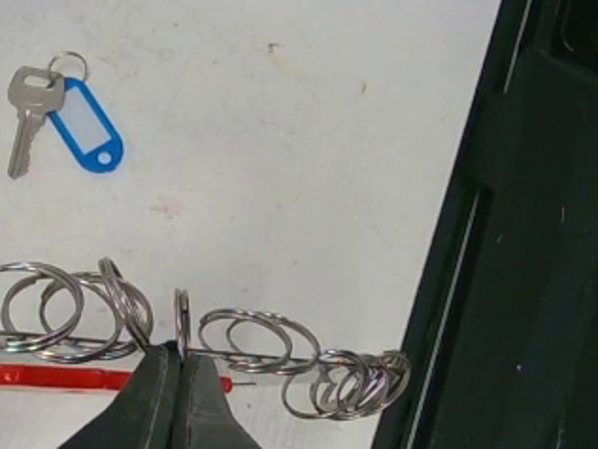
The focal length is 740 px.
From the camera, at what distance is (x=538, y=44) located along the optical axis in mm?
426

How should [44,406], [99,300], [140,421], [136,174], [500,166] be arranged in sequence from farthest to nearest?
[500,166] > [136,174] > [99,300] > [44,406] > [140,421]

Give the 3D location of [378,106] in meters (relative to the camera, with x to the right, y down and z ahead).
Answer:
(0.038, -0.058, 0.382)

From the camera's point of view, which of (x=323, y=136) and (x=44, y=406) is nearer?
(x=44, y=406)

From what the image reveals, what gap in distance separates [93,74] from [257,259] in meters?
0.114

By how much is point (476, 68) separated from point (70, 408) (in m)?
0.268

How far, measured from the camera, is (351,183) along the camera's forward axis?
1.197 ft

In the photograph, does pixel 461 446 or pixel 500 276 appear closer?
pixel 461 446

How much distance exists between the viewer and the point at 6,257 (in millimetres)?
303

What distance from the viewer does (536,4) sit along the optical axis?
436mm

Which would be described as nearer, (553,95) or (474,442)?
(474,442)

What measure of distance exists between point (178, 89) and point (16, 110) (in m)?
0.075

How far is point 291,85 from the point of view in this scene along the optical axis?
14.56 inches

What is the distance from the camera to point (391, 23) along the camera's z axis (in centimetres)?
39.9

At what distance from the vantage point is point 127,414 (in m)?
0.103

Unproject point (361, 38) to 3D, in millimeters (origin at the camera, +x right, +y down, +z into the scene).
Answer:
(30, -93, 391)

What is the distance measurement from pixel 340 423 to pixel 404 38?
0.199 meters

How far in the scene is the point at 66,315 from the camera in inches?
12.00

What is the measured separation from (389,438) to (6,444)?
6.63 inches

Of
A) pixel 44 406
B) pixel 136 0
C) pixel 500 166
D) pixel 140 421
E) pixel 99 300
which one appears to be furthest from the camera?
pixel 500 166

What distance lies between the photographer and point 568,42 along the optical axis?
42.4 cm

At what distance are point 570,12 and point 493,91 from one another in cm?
6.5

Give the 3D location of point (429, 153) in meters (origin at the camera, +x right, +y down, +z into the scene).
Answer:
(0.064, -0.035, 0.384)
